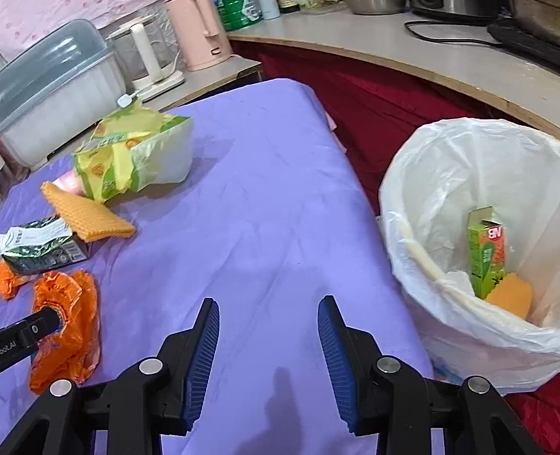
The spot at pixel column 304, row 410 sits 16.5 cm from the camera.
The distance between the lens and the spot at pixel column 161, row 369 is 7.3 cm.
The real-world distance between the spot at pixel column 349, row 442 and the spot at pixel column 277, row 149 is approximately 30.3 cm.
distance from the spot at pixel column 427, row 342 to the spot at pixel column 161, row 369 is roughly 21.2 cm
The distance separating the spot at pixel column 304, row 410 and the spot at pixel column 9, row 294 is roughly 37.4 cm.
